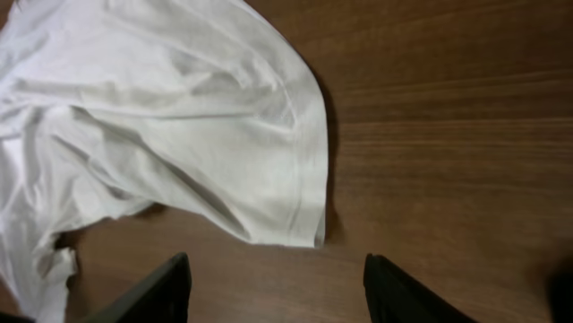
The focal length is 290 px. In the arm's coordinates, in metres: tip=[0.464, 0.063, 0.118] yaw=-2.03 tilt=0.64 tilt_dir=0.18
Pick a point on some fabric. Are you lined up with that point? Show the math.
Fabric: at (162, 104)
Going straight down, the gripper lands at: (355, 221)
Gap right in the image ≈ -0.191 m
Gap up in the image ≈ 0.104 m
Image right, in the arm's axes = (cos(yaw), sin(yaw)) = (cos(-2.03), sin(-2.03)) = (-0.443, -0.896)
Image up, in the arm's axes = (-sin(yaw), cos(yaw)) = (0.896, -0.443)
Move = gap right · image right + gap up · image up = -0.191 · (-0.443, -0.896) + 0.104 · (0.896, -0.443) = (0.178, 0.125) m
New position = tip + move = (0.464, 0.063) + (0.178, 0.125) = (0.642, 0.188) m
Distance to move = √(0.178² + 0.125²) = 0.218 m
Lined up (within 0.02 m)? 0.218 ≥ 0.02, so no
